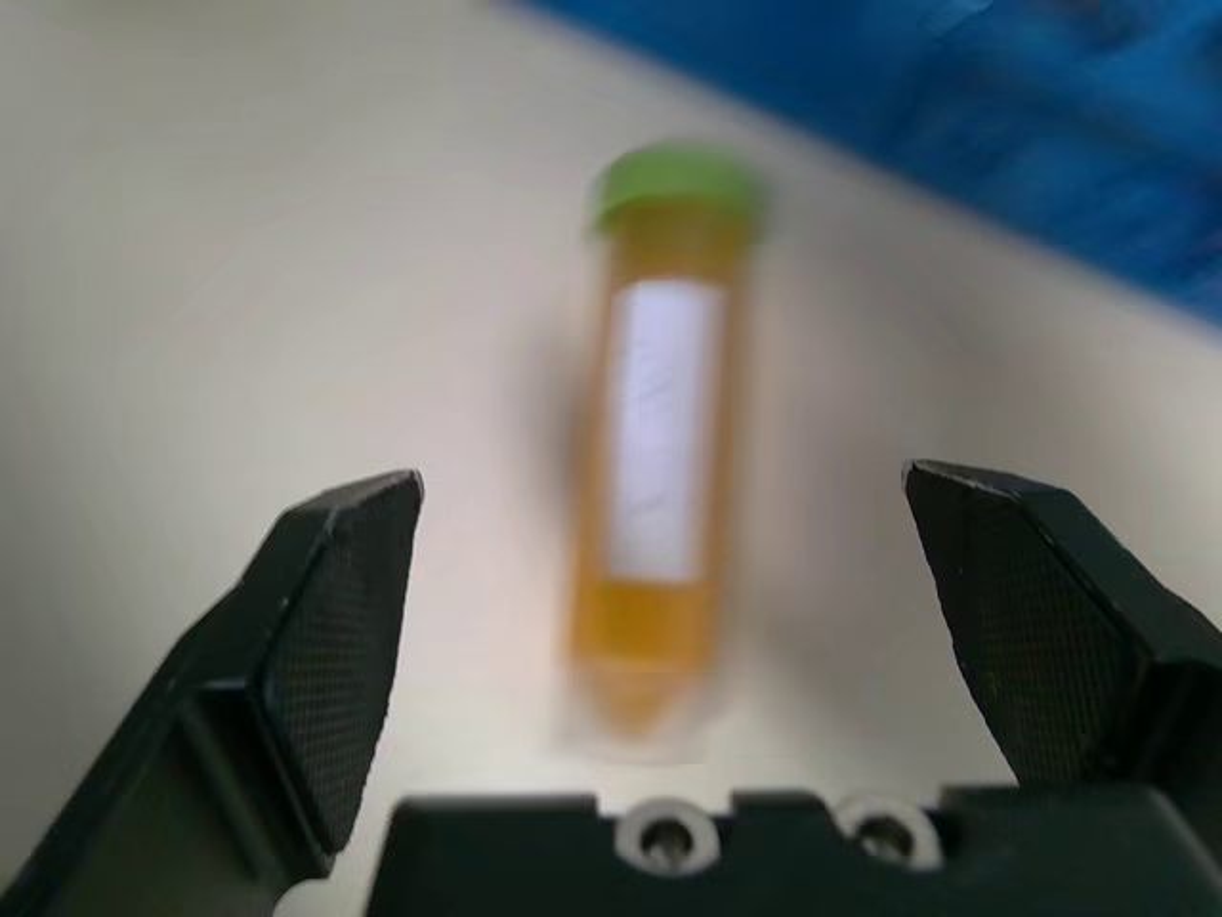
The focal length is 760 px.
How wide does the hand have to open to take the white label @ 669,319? 1.9 centimeters
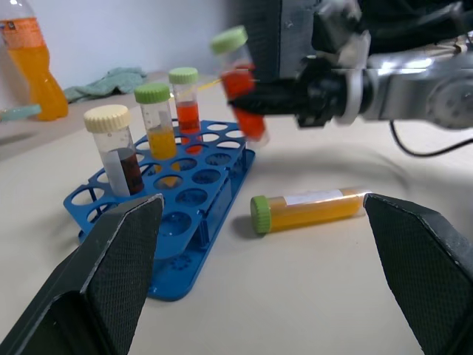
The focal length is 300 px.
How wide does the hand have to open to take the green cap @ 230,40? 2.0 centimeters
